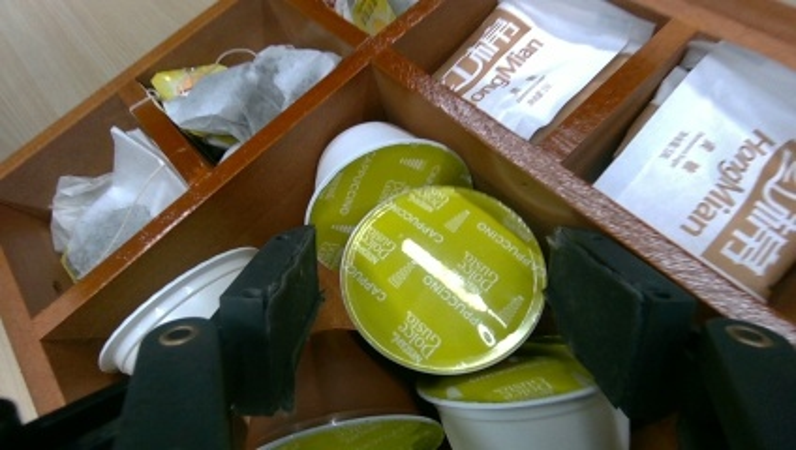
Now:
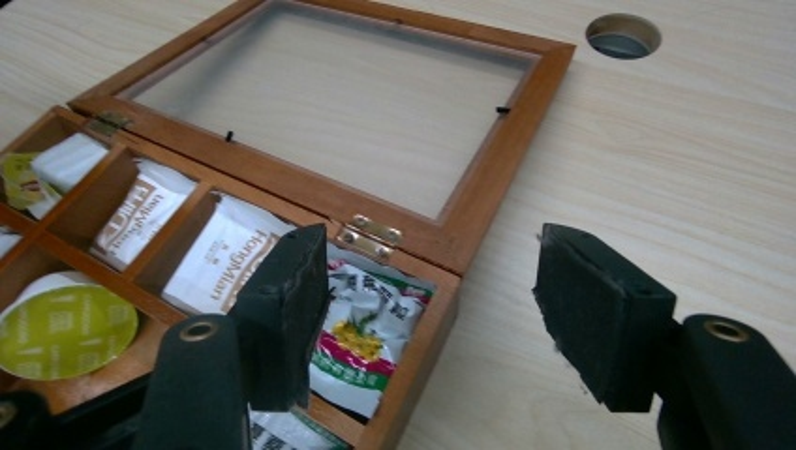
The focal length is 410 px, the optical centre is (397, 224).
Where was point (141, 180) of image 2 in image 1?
[506, 12]
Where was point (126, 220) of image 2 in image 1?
[482, 67]
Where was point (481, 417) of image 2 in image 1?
out of view
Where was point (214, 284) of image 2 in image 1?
[692, 207]
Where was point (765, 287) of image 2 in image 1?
out of view
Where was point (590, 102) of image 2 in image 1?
out of view
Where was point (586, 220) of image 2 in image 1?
out of view
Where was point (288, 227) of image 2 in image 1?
out of view
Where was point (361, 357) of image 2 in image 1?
out of view
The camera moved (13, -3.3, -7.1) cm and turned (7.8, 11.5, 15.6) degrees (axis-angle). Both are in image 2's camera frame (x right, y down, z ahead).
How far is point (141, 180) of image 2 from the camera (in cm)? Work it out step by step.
Match in image 1: (506, 12)
Lens distortion: small
Corrected for the turn = (506, 12) rotated by (-7.8, -11.5, -15.6) degrees = (370, 72)
Disparity in x = 370 − 141 = 229 px
Pixels from centre = 370 − 397 = -27 px
Depth = (focal length × move right − pixels from centre × move ahead) / disparity = (410 × 13 − (-27) × (-7.1)) / 229 = (5330 − 191.7) / 229 = 5138.3 / 229 = 22.4 cm
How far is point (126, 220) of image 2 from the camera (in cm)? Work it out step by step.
Match in image 1: (482, 67)
Lens distortion: small
Corrected for the turn = (482, 67) rotated by (-7.8, -11.5, -15.6) degrees = (362, 124)
Disparity in x = 362 − 126 = 236 px
Pixels from centre = 362 − 397 = -35 px
Depth = (focal length × move right − pixels from centre × move ahead) / disparity = (410 × 13 − (-35) × (-7.1)) / 236 = (5330 − 248.5) / 236 = 5081.5 / 236 = 21.5 cm
